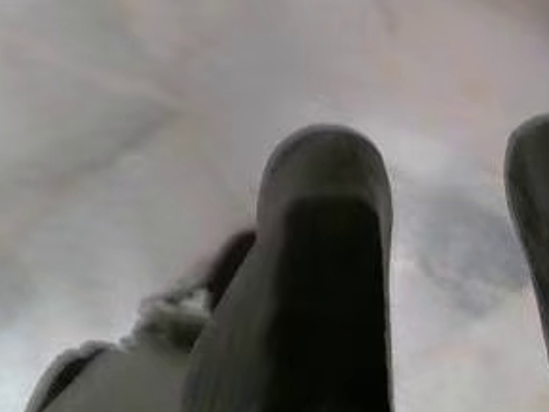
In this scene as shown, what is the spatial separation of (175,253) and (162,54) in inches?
6.42

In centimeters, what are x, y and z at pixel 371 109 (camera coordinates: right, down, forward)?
(8.0, -8.0, 63.2)

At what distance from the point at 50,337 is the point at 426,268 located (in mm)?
310

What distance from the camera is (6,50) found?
0.64m

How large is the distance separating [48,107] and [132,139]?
0.238 feet

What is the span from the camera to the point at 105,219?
64.8 cm

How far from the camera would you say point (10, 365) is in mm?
664

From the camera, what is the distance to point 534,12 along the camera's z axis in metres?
0.62

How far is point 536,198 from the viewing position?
86 millimetres

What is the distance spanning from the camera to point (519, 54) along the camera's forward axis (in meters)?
0.62

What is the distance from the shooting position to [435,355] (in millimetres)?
644

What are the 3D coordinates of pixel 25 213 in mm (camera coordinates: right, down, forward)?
(-199, 4, 652)

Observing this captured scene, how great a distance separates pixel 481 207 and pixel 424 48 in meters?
0.14

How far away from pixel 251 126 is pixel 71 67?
0.506 feet

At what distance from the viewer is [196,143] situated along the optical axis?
2.099 ft

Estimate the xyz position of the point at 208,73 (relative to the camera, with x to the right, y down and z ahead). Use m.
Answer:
(-0.054, -0.110, 0.635)

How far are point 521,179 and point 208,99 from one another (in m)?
0.56

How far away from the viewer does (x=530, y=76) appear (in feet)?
2.05
